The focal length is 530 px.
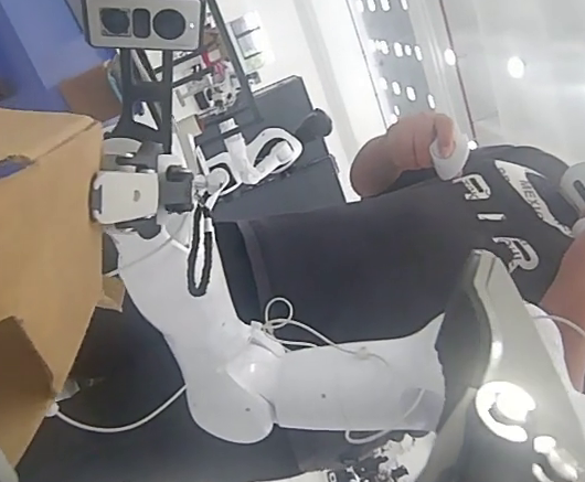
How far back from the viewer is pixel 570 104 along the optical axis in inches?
229.02

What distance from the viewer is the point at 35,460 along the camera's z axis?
84.8 centimetres

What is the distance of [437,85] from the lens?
7295 millimetres

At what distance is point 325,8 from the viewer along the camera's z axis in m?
7.319

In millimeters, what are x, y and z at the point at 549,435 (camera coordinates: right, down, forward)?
(41, 31, 90)

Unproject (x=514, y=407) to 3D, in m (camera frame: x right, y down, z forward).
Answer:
(0.034, 0.026, 0.087)

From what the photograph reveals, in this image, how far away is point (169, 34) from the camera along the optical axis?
0.274m

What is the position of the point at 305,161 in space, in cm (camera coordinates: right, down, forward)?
(8.5, -55.5, 373.7)

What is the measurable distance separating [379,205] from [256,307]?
0.263 m

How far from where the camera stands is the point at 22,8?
700 mm

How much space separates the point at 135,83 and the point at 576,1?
6.190 m

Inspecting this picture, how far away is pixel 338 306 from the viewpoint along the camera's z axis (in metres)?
0.728

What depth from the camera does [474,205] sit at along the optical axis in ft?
2.818

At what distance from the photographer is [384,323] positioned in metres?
0.728
